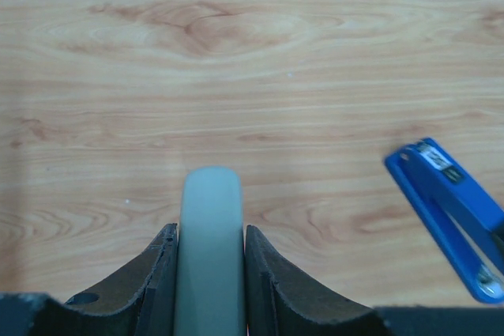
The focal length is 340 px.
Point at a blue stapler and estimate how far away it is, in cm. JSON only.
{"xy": [452, 203], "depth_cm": 26.4}
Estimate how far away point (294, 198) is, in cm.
29.1
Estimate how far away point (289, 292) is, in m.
0.082
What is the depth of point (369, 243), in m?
0.290
